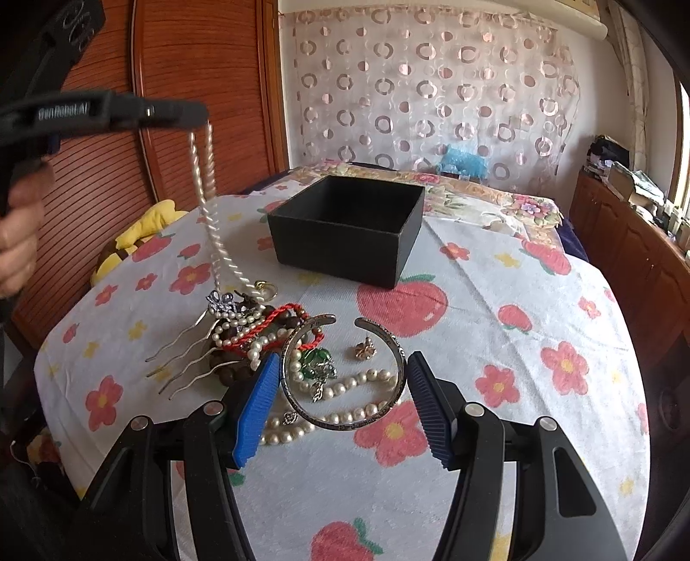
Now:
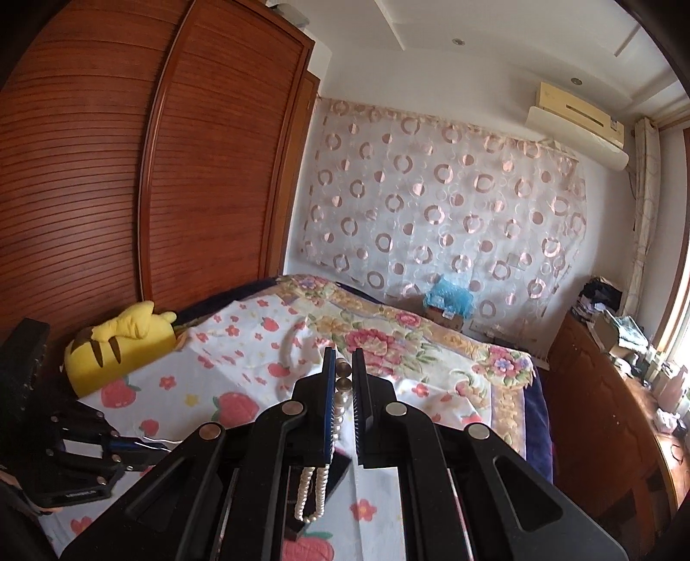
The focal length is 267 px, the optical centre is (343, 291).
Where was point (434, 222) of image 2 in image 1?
[428, 96]
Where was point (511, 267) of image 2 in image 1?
[515, 129]
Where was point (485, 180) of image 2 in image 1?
[469, 51]
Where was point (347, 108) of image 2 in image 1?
[313, 15]
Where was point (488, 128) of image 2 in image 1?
[460, 6]
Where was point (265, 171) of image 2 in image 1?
[252, 76]
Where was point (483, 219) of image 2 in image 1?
[476, 87]
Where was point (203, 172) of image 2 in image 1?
[194, 86]
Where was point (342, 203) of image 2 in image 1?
[333, 99]
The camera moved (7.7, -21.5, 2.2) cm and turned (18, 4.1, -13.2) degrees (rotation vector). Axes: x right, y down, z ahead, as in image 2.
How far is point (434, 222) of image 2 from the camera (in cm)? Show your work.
In image 1: (428, 96)
Lens distortion: too large to triangulate
Estimated depth ≈ 185.2 cm
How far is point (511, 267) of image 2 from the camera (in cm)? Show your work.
In image 1: (515, 129)
Lens distortion: too large to triangulate
Estimated depth ≈ 166.7 cm
